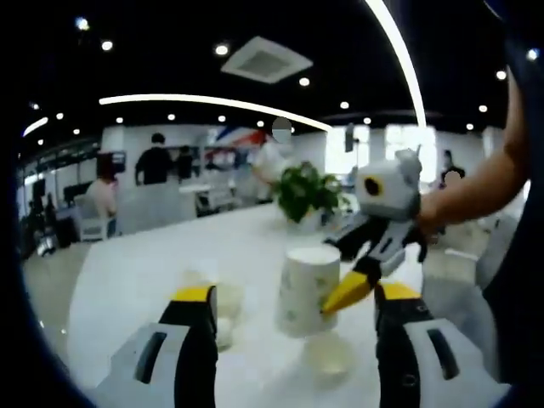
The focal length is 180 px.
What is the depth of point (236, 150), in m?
5.208
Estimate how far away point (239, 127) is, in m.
5.479
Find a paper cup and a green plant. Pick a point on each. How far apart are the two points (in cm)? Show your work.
Paper cup: pixel (310, 274), depth: about 14.0 cm
Green plant: pixel (303, 191), depth: about 75.6 cm
Offset across the image: about 13.1 cm
Depth offset = 75.6 - 14.0 = 61.6 cm
Straight-line distance = sqrt(offset across the image^2 + depth offset^2) = sqrt(13.1^2 + 61.6^2) = 63.0 cm
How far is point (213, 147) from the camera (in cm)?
493.0
